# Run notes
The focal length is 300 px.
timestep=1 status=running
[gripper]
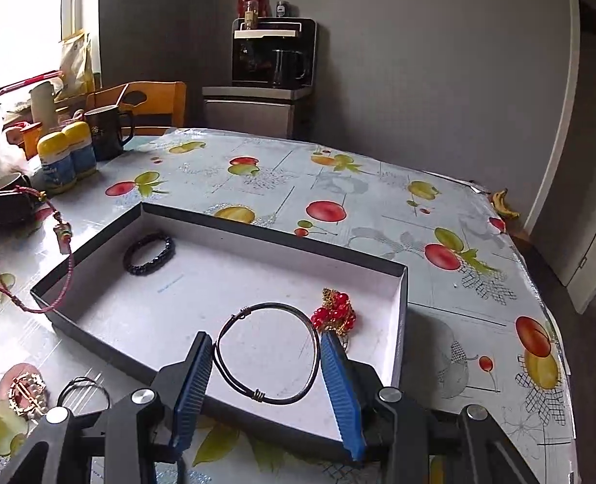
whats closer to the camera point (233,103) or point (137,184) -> Point (137,184)
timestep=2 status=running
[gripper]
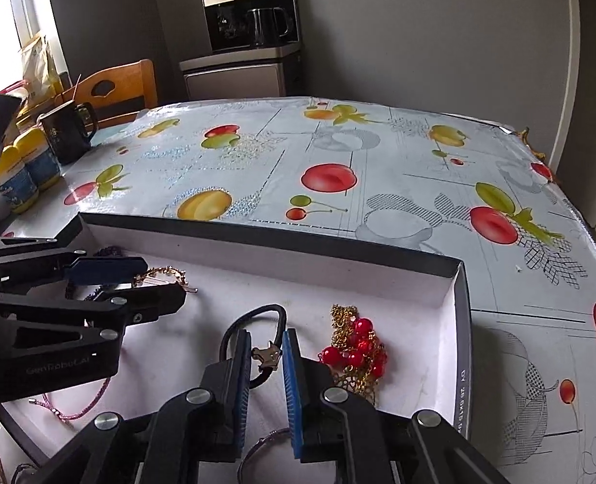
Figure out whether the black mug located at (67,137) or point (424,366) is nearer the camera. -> Point (424,366)
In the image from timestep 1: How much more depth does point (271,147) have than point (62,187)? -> ~0.212 meters
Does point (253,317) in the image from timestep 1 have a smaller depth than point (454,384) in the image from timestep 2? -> No
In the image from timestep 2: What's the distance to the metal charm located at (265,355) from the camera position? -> ~0.117 meters
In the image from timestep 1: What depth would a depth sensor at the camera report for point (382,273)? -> ~0.262 meters
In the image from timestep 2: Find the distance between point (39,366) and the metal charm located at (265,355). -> ~0.088 meters
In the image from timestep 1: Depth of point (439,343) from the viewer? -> ~0.233 meters
